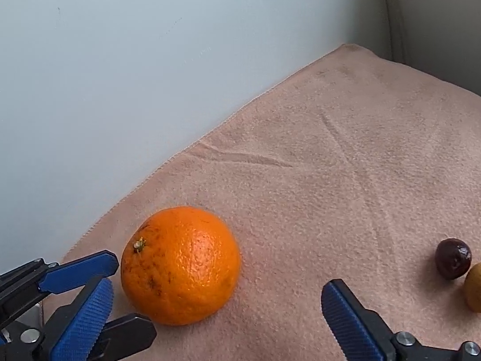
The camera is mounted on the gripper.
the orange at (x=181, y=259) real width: 2.7 inches
